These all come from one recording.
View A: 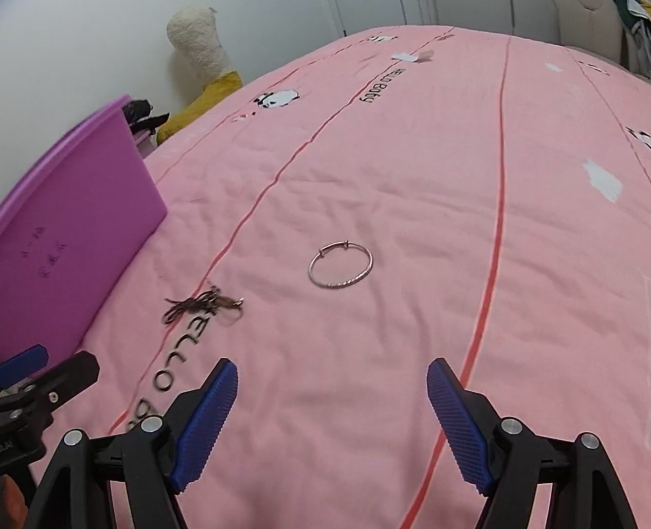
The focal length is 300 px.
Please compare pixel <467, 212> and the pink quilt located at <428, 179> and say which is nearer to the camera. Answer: pixel <467, 212>
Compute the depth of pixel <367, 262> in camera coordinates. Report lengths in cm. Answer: 24.0
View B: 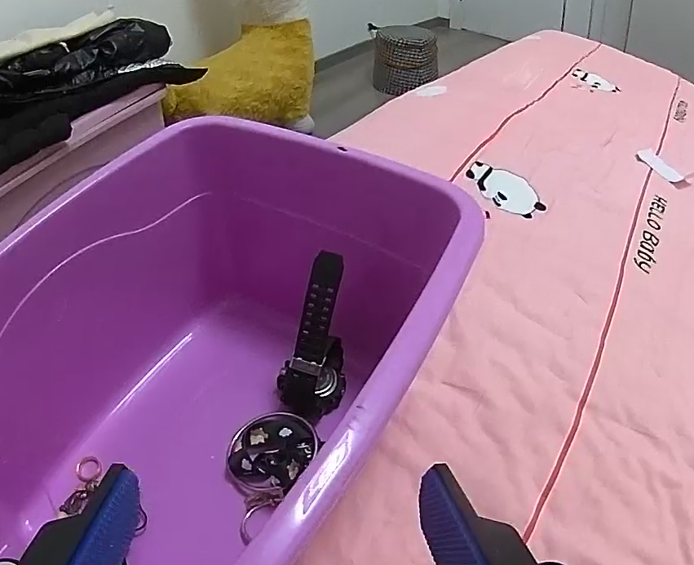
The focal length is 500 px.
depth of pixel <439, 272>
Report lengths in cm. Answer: 25.6
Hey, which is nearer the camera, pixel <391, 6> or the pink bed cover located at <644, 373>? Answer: pink bed cover located at <644, 373>
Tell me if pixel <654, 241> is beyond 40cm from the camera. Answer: yes
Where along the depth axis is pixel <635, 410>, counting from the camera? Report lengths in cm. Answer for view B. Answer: 40.1
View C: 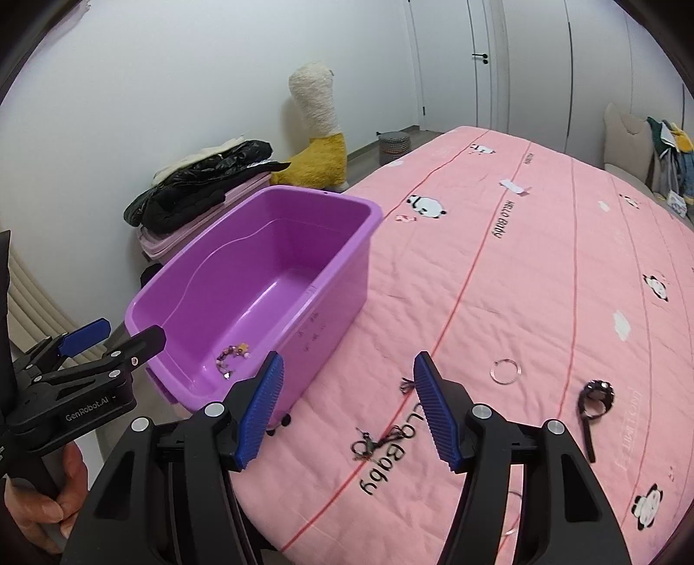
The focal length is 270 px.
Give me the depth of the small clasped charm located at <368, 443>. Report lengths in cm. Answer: 32.6
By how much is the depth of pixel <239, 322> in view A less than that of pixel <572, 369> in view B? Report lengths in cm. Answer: 19.6
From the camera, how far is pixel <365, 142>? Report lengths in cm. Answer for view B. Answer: 71.2
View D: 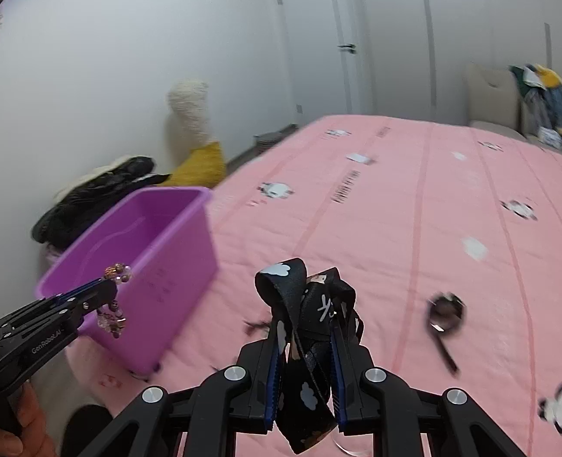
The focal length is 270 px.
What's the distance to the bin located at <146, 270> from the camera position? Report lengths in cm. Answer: 34.6
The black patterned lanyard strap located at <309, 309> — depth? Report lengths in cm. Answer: 10.0
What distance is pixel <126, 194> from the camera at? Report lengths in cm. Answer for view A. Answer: 30.2
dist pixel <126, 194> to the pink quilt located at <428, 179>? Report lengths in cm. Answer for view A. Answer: 34.7
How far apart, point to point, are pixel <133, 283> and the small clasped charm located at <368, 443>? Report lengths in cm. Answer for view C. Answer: 159.7
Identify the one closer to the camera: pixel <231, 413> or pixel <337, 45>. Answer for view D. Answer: pixel <231, 413>
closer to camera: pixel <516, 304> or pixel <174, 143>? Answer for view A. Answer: pixel <516, 304>
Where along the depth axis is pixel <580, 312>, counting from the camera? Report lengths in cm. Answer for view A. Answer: 16.2
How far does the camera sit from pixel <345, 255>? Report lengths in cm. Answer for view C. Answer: 30.4
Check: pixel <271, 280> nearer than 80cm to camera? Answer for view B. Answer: yes
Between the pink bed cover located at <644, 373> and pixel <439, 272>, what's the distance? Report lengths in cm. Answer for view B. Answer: 31.6
